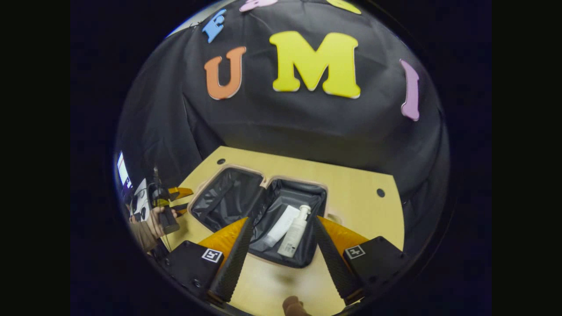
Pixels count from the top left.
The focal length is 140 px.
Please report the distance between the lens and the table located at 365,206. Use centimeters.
46.0

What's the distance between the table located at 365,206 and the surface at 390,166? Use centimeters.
34.2

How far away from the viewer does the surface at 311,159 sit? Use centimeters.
73.0

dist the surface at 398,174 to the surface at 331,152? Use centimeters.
43.1

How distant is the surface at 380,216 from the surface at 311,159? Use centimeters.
45.9

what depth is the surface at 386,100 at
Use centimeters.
39.6

